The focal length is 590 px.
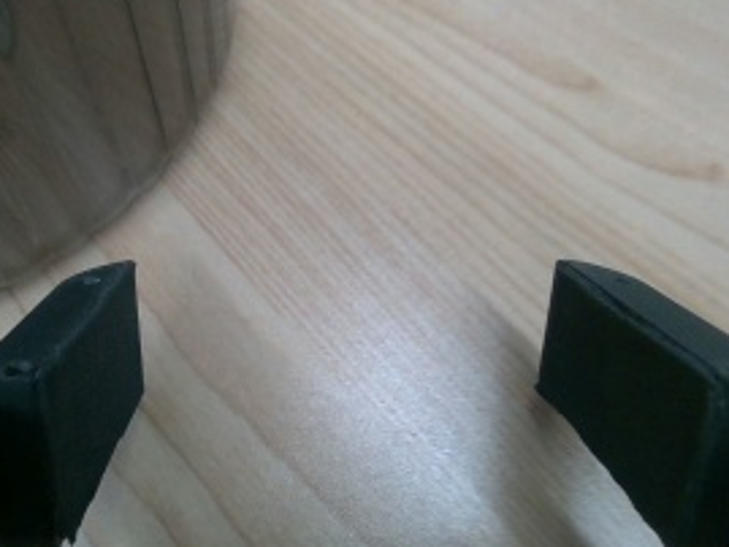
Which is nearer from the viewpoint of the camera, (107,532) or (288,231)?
(107,532)

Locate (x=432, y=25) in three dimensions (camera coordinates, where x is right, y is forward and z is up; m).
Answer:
(0.017, 0.152, 0.064)

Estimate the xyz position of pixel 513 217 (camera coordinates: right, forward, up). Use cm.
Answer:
(3.1, 12.8, 1.2)

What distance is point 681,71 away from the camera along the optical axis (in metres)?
0.15

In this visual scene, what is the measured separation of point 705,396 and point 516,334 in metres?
0.05

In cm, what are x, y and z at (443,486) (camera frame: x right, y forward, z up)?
(1.3, 10.2, -3.6)

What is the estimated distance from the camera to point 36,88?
0.09 metres

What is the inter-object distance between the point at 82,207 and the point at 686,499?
0.11m

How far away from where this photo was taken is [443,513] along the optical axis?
3.96 inches

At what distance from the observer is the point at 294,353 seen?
0.11 meters

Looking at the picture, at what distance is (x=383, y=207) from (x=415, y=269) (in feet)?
0.05

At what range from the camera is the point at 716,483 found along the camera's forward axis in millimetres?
68

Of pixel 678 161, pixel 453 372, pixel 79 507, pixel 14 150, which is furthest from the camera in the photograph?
pixel 678 161

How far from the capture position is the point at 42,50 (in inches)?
3.27

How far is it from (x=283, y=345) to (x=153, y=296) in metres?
0.03

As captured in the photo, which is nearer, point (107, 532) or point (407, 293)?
point (107, 532)

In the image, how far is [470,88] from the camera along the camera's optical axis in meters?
0.14

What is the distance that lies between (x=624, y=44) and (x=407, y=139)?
63mm

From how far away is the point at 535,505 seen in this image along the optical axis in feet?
0.34

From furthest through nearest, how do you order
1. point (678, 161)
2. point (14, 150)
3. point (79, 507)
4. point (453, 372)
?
1. point (678, 161)
2. point (453, 372)
3. point (14, 150)
4. point (79, 507)

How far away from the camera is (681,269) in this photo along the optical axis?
12.5 cm

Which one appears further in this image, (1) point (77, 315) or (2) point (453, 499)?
(2) point (453, 499)
